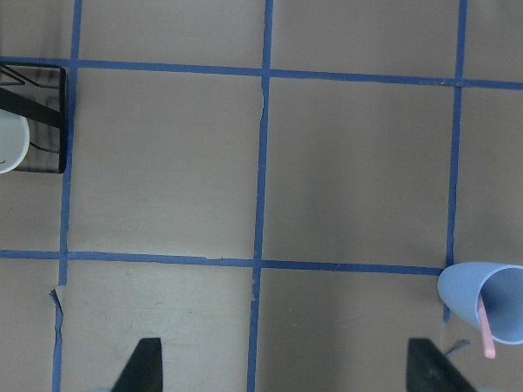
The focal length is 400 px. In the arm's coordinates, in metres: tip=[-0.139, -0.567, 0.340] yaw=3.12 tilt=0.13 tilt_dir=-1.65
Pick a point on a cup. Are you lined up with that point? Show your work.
Cup: pixel (500, 282)
Where the gripper would land: (258, 254)
Gap right in the image ≈ 0.277 m
Gap up in the image ≈ -0.029 m
Image right, in the arm's axes = (cos(yaw), sin(yaw)) = (cos(3.12), sin(3.12)) = (-1.000, 0.022)
Image up, in the arm's axes = (-sin(yaw), cos(yaw)) = (-0.022, -1.000)
Move = gap right × image right + gap up × image up = 0.277 × (-1.000, 0.022) + (-0.029) × (-0.022, -1.000) = (-0.276, 0.035) m
Goal = tip + move = (-0.139, -0.567) + (-0.276, 0.035) = (-0.415, -0.532) m
Length of the move = √((-0.276)² + 0.035²) = 0.278 m
Lined up (within 0.02 m)? 0.278 ≥ 0.02, so no
